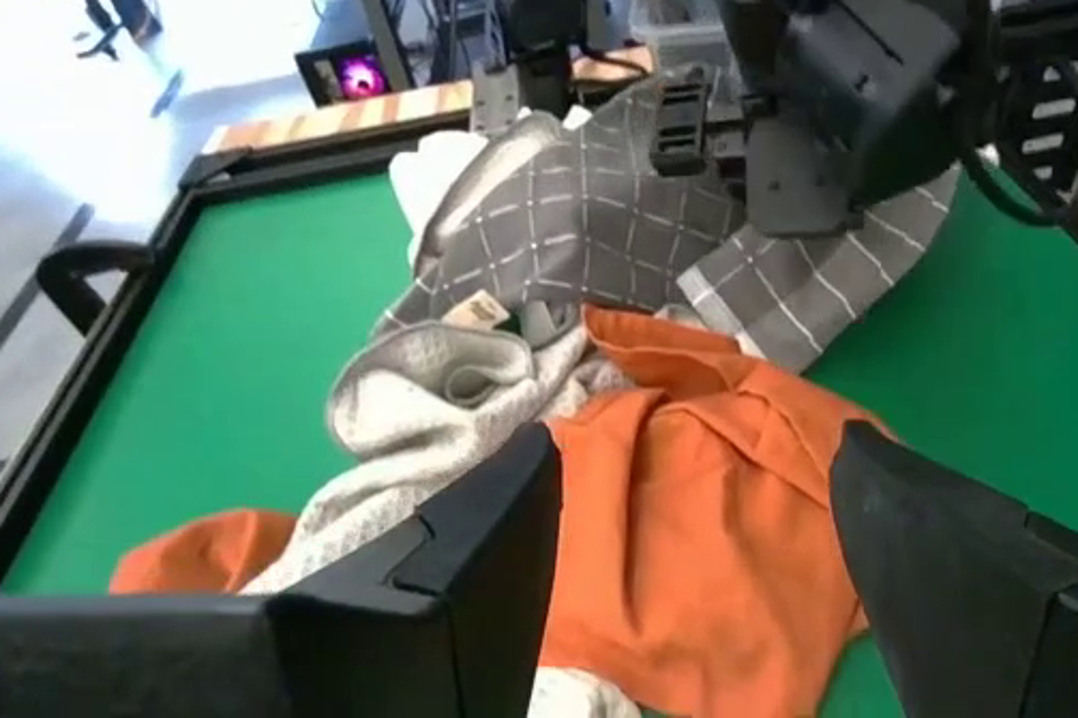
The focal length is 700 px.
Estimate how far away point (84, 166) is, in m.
2.709
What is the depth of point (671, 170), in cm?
38.0
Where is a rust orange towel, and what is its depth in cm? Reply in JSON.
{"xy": [206, 558], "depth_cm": 35.5}
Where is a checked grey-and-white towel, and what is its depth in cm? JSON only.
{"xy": [592, 232], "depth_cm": 41.3}
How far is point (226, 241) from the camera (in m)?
0.636
